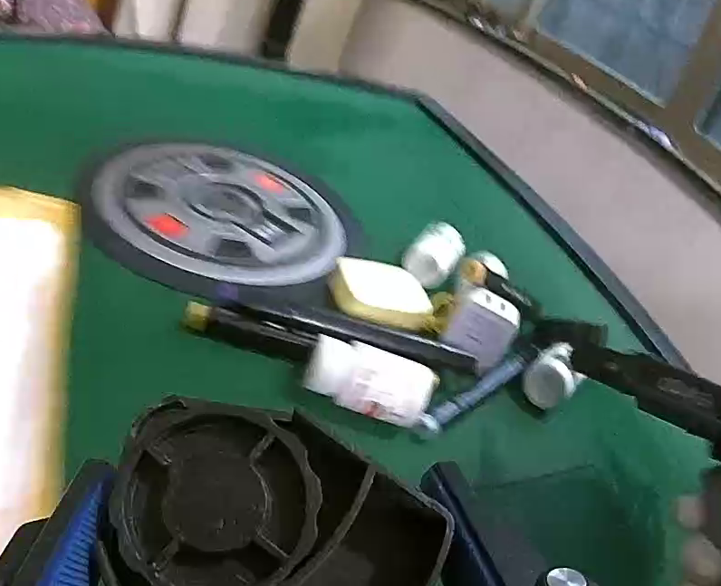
From the camera's viewpoint, the farther of the point at [268, 373] and the point at [515, 316] is the point at [515, 316].
Seen from the camera, of the point at [18, 211] and the point at [31, 581] the further one is the point at [18, 211].
The estimated distance from the point at [660, 567] to the point at [31, 581] is thirty-eight centimetres.
Comparing the point at [660, 567] and the point at [320, 217], the smaller distance from the camera belongs to the point at [660, 567].
Relative to the camera, the point at [172, 383] sits at a depth of twenty-seven centimetres.
